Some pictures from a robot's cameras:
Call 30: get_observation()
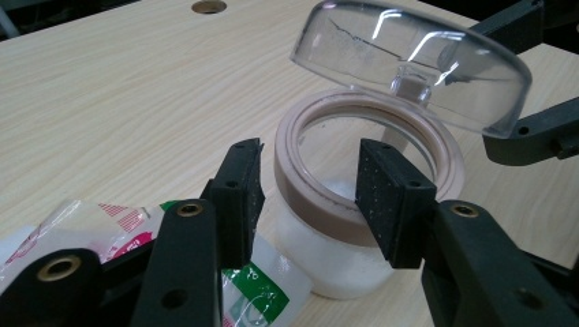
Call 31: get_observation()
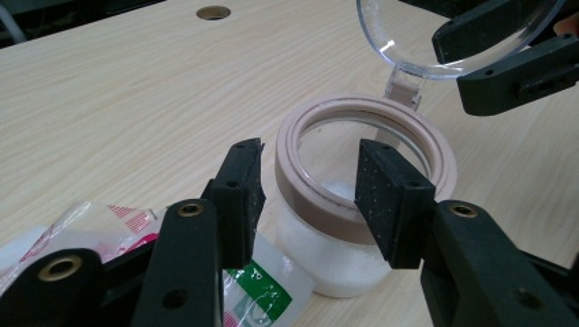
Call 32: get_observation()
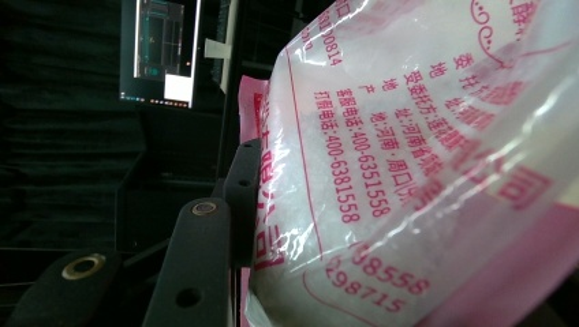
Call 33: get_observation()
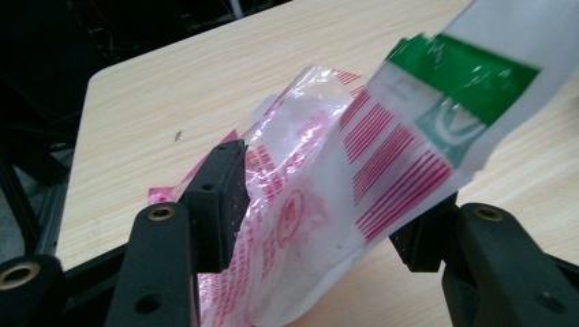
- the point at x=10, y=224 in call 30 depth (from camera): 19.7 centimeters
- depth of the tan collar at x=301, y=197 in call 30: 11.0 centimeters
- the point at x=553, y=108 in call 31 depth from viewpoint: 30.8 centimeters
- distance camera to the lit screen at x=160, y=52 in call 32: 162.4 centimeters
